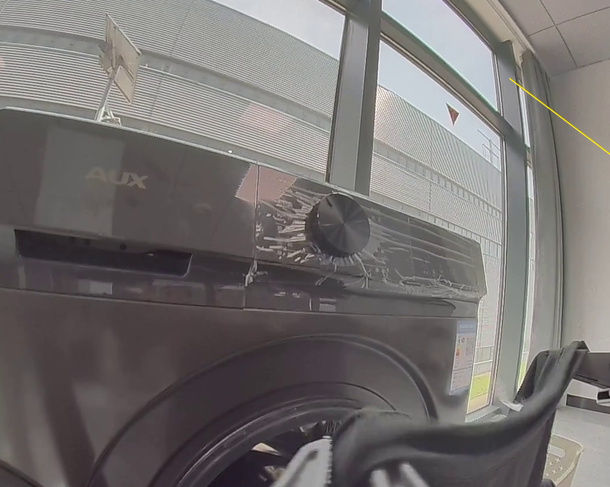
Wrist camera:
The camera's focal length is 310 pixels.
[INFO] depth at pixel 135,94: 81.6 cm
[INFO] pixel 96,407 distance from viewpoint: 17.3 cm
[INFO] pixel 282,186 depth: 26.6 cm
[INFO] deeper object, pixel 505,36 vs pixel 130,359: Pixel 505,36
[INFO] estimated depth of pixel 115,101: 78.5 cm
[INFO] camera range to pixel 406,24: 143.1 cm
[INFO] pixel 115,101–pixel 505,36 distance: 280.1 cm
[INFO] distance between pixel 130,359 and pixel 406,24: 190.1 cm
